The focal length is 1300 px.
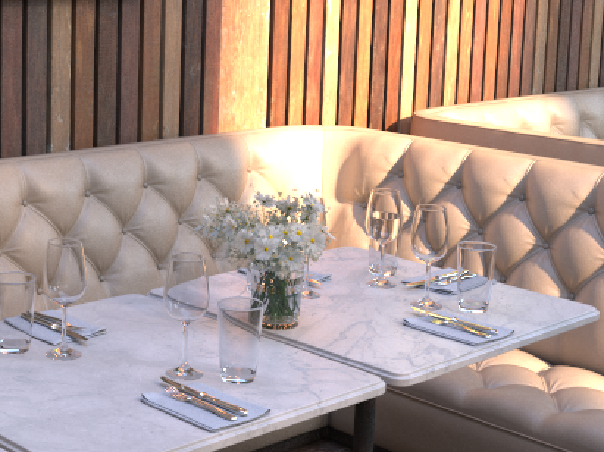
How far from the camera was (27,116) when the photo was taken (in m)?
4.01

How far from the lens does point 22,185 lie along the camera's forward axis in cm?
382

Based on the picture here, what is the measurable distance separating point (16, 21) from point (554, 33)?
3035 mm

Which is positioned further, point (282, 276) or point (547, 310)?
point (547, 310)

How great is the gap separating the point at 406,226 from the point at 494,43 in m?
1.61

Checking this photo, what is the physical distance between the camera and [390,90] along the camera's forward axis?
5.33 m

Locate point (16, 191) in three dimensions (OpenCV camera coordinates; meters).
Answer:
(-0.84, -0.10, 3.78)

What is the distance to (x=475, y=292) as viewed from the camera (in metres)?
3.17

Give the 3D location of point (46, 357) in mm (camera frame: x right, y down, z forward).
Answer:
(-531, 275, 2692)

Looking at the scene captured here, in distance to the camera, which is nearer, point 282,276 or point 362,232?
point 282,276

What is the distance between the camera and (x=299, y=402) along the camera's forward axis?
99.6 inches

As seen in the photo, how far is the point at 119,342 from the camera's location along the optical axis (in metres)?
2.82

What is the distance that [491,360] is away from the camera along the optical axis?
404 centimetres

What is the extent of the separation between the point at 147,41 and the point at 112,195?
606 millimetres

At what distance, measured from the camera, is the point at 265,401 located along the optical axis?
2.53 metres

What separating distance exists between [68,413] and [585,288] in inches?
82.1

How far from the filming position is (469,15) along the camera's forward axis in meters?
5.64

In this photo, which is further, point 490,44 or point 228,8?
point 490,44

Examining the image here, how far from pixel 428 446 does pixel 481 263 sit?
878 millimetres

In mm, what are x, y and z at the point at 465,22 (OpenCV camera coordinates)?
(690, -870, 5626)

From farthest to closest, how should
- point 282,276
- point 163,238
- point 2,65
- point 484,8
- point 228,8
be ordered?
point 484,8, point 228,8, point 163,238, point 2,65, point 282,276

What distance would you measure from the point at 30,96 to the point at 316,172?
117 cm

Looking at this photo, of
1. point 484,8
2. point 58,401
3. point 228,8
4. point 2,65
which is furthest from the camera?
point 484,8
